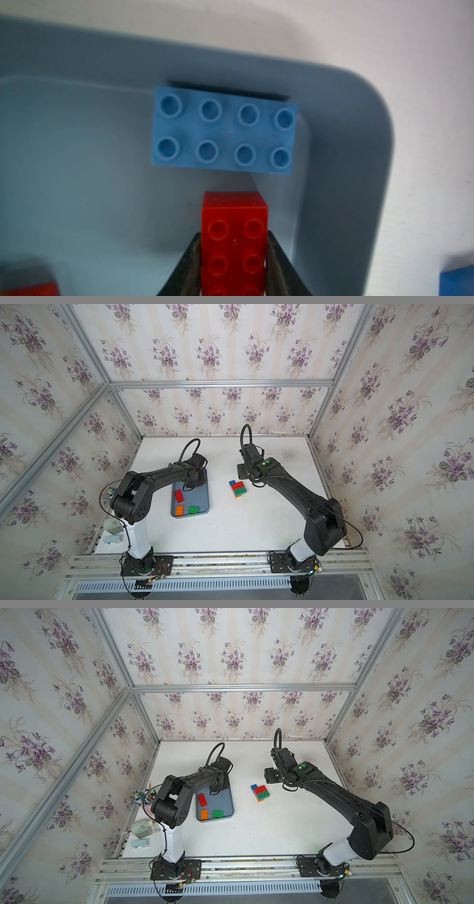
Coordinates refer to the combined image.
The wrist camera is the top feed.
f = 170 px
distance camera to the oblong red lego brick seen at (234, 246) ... 0.08m
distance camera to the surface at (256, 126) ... 0.07m
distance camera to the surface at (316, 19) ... 0.09m
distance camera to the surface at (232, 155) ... 0.07m
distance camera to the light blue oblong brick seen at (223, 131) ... 0.07m
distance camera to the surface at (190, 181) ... 0.09m
